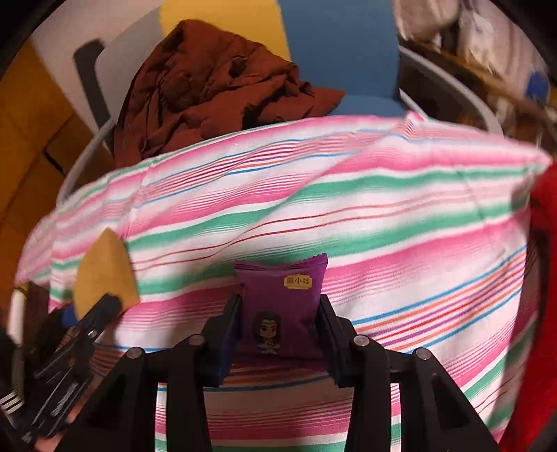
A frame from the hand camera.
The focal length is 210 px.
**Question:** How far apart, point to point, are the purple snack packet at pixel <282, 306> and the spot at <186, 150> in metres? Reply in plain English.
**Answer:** In the real scene, the purple snack packet at pixel <282, 306> and the spot at <186, 150> are separated by 0.228 meters, point to point.

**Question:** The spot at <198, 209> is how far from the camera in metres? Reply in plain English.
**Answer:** The scene depth at the spot at <198, 209> is 0.178 meters.

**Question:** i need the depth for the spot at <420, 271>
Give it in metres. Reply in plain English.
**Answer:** The range from the camera to the spot at <420, 271> is 0.122 meters.

